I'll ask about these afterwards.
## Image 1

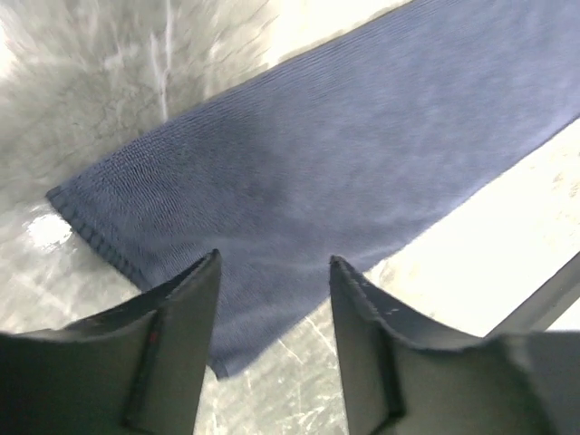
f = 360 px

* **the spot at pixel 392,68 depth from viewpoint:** 181 mm.
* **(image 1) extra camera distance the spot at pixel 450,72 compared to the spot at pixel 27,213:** 74 mm.
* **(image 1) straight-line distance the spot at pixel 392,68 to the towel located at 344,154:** 50 mm.
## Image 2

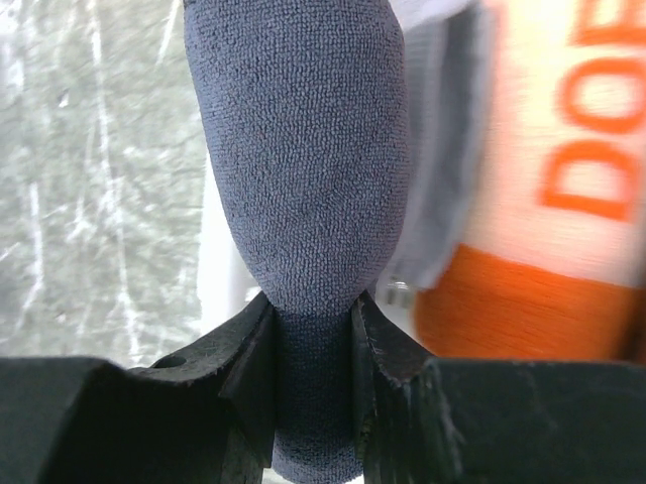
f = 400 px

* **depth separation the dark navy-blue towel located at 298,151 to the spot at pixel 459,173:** 53 mm.
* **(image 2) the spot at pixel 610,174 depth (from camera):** 123 mm.
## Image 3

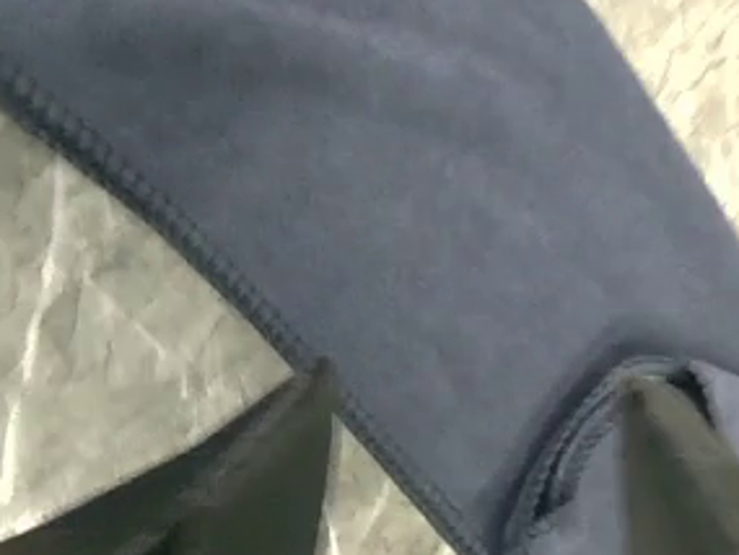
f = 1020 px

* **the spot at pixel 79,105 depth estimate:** 254 mm.
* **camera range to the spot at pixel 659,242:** 336 mm.
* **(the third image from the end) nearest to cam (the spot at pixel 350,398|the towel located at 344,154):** The spot at pixel 350,398.
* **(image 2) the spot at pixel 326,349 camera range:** 113 mm.
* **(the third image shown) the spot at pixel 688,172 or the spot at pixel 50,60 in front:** The spot at pixel 50,60.
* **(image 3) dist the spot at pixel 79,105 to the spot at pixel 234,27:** 45 mm.
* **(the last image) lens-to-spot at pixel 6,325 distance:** 254 mm.
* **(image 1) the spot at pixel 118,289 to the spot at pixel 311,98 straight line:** 123 mm.
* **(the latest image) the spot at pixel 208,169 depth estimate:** 270 mm.
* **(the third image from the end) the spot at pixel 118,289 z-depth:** 157 mm.
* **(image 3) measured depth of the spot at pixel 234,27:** 270 mm.
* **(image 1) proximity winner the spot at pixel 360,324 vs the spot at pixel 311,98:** The spot at pixel 360,324.
